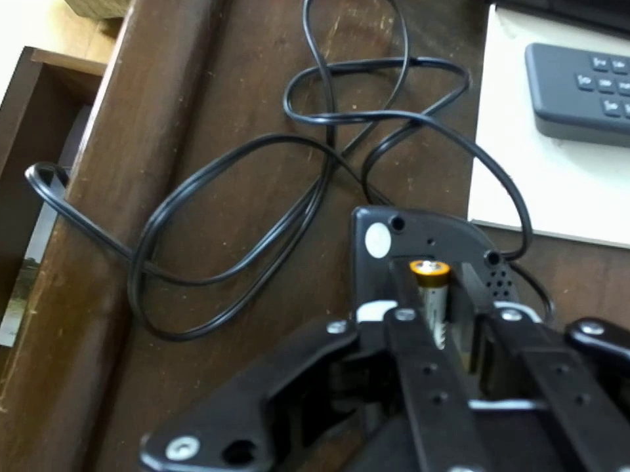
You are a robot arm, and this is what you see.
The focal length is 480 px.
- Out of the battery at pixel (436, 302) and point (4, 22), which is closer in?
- The battery at pixel (436, 302), it seems.
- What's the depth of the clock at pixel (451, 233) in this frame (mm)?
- 186 millimetres, roughly.
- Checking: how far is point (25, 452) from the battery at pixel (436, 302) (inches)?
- Around 6.4 inches, point to point.
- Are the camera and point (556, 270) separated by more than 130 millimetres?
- yes
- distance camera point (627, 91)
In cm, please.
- Looks like 20.3 centimetres.
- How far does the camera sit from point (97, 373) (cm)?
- 20.5 centimetres.
